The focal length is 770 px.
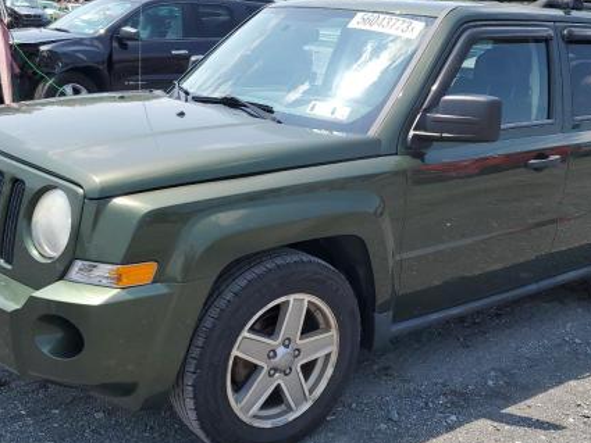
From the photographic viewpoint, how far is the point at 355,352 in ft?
11.0

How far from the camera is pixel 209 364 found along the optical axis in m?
2.89

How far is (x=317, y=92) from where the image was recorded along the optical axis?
143 inches

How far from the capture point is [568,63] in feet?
13.6

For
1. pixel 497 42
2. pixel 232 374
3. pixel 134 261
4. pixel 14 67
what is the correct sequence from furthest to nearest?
pixel 14 67, pixel 497 42, pixel 232 374, pixel 134 261

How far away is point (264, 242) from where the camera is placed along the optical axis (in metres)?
2.92

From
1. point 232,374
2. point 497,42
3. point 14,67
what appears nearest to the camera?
point 232,374

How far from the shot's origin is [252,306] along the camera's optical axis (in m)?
2.92

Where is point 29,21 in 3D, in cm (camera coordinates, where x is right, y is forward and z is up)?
(-876, 2595, 661)

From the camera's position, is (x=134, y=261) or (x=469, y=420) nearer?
(x=134, y=261)

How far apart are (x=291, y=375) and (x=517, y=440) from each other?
43.9 inches

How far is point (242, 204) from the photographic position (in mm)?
2850

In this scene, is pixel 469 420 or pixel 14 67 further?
pixel 14 67

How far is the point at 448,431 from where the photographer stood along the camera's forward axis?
11.4 feet

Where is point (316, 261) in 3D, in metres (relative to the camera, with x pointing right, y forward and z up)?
(0.09, 3.12, -0.16)

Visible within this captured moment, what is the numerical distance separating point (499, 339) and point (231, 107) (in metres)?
2.11

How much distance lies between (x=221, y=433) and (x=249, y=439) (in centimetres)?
14

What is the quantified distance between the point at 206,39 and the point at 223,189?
25.8 ft

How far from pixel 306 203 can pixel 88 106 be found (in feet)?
4.32

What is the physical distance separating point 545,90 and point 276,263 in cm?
195

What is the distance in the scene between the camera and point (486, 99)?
3187 mm

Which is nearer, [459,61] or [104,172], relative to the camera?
[104,172]

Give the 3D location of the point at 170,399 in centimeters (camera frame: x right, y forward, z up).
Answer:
(-48, 299, -69)
